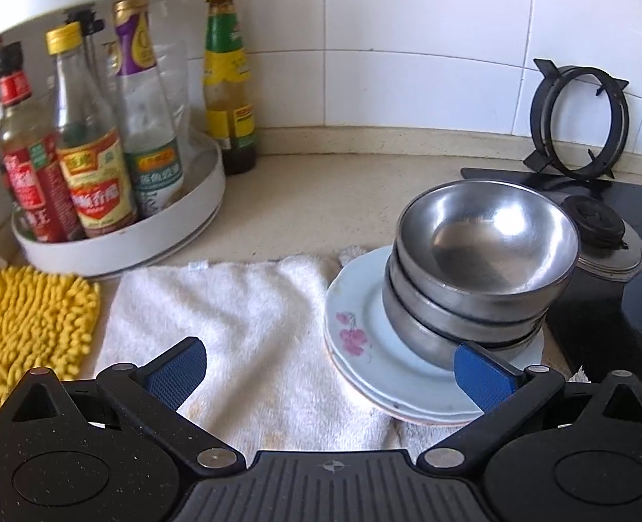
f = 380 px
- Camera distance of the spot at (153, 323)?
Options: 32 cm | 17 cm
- 32 cm
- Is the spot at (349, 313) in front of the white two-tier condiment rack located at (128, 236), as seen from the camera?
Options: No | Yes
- Yes
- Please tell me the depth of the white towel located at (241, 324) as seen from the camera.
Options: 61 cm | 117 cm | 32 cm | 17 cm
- 32 cm
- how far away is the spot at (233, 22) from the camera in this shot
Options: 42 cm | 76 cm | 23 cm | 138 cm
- 42 cm
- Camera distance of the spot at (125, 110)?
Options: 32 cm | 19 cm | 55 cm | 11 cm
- 32 cm
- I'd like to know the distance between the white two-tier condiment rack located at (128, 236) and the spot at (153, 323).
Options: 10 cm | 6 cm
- 10 cm
